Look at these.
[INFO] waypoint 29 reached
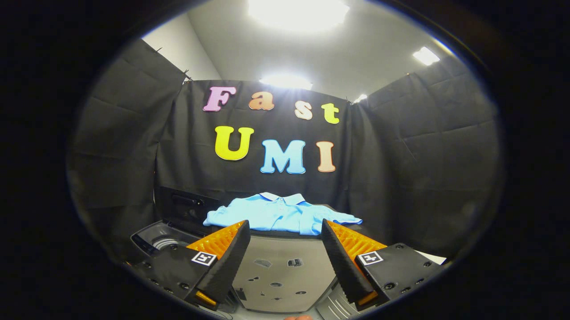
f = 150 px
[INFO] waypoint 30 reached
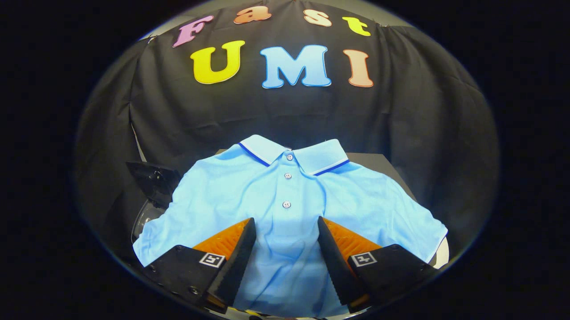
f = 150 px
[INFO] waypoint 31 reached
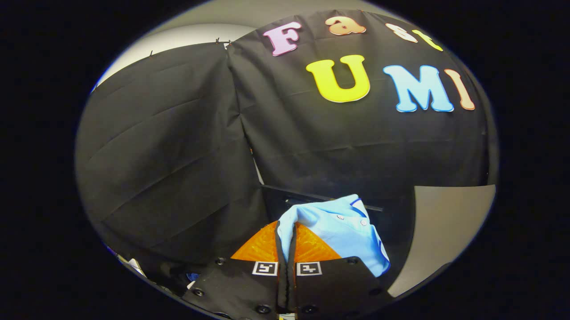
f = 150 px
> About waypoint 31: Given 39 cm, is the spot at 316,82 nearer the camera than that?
No.
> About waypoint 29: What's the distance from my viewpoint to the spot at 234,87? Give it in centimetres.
113.9 cm.
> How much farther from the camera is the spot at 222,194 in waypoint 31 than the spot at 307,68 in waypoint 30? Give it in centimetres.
19.0 cm.
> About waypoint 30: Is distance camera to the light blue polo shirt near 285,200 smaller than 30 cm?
Yes.
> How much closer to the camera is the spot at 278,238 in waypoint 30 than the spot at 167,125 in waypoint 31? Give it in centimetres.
40.8 cm.
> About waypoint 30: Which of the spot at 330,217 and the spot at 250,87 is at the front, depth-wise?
The spot at 330,217.
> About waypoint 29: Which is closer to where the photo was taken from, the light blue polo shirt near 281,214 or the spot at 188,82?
The light blue polo shirt near 281,214.
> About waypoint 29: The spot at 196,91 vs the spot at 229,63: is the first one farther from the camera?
No.
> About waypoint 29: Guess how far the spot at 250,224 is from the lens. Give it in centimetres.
30.9 cm.
